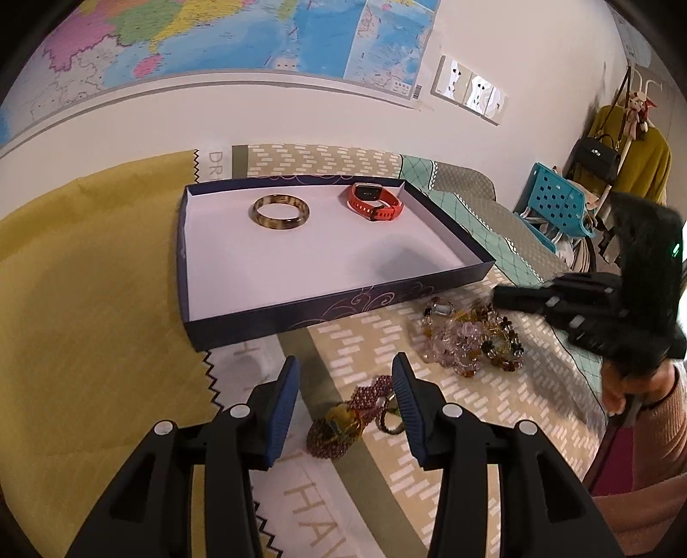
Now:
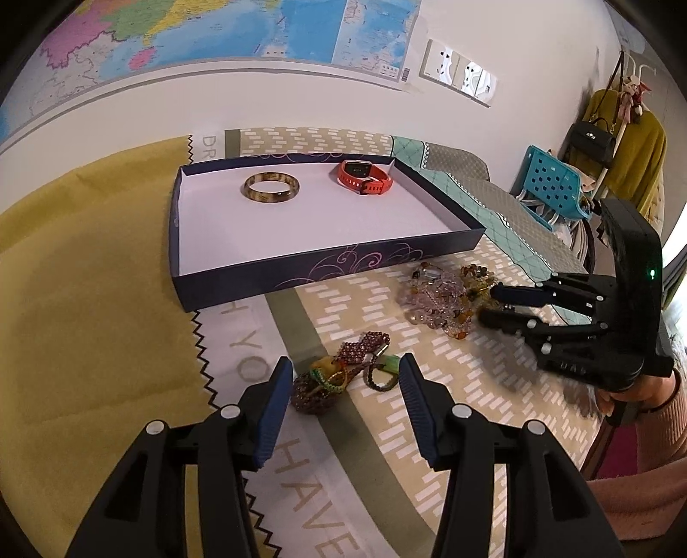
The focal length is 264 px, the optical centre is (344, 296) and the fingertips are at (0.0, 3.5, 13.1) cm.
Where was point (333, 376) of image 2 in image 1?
[349, 427]
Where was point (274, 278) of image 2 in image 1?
[287, 321]
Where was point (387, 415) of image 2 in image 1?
[398, 457]
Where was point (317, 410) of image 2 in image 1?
[333, 455]
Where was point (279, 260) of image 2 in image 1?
[294, 304]
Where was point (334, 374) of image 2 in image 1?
[350, 424]
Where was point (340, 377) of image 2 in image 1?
[355, 427]
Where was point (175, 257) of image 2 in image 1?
[184, 295]
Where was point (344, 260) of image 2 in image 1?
[358, 301]
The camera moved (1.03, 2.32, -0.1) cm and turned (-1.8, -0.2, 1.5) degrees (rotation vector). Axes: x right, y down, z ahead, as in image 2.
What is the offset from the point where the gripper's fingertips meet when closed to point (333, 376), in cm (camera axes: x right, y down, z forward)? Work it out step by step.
Same point in image 1: (349, 427)
Lens distortion: too large to triangulate
Depth ≈ 12.9 cm
Right of the camera = (x - centre x) * depth / focal length = (333 - 344) * 12.9 / 264 = -0.5 cm
Down from the camera = (y - centre y) * depth / focal length = (376 - 296) * 12.9 / 264 = 3.9 cm
Offset = (right, down, depth) - fingertips = (-0.5, 3.9, 12.9) - (0.0, 3.5, 13.1) = (-0.5, 0.4, -0.2) cm
Would the fingertips close on that exact spot? yes
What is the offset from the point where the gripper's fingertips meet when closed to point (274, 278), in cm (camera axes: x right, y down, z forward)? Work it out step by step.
Same point in image 1: (287, 321)
Lens distortion: small
Without the rotation = (287, 321) rotated by (1.8, 0.2, -1.5) degrees = (289, 314)
Disparity in y = 314 - 278 = 36 px
Pixels from centre = 314 - 296 = 18 px
Depth = (focal length * move down - pixels from centre * move ahead) / disparity = (264 * 2.32 - 18 * (-0.1)) / 36 = (612.48 - (-1.8)) / 36 = 614.28 / 36 = 17.1 cm
Right of the camera ≈ -4.7 cm
Down from the camera ≈ -1.2 cm
Offset = (right, down, depth) - fingertips = (-4.7, -1.2, 17.1) - (0.0, 3.5, 13.1) = (-4.7, -4.7, 4.0) cm
Would the fingertips close on that exact spot? no
